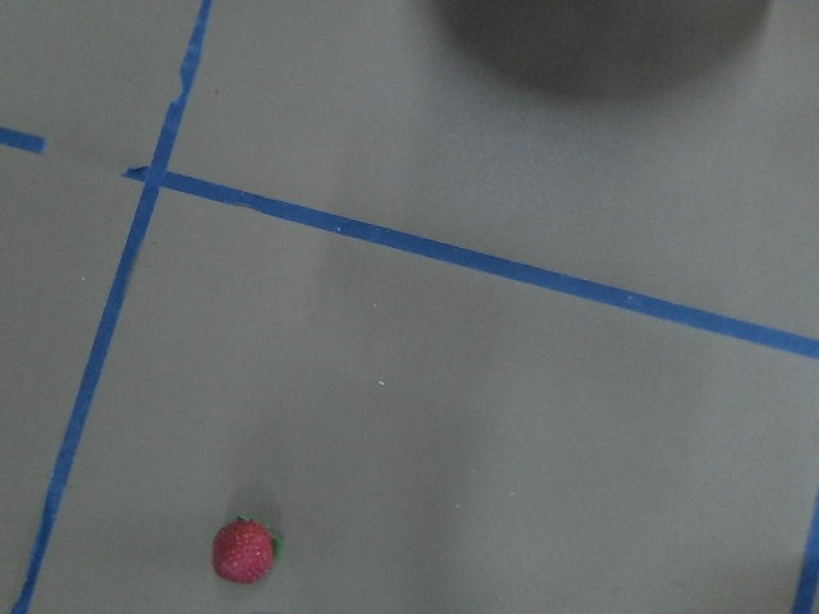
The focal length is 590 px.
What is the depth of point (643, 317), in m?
0.320
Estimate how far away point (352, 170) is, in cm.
33.7
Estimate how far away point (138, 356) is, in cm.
33.5
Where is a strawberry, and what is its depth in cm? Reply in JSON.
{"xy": [246, 549], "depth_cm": 29.8}
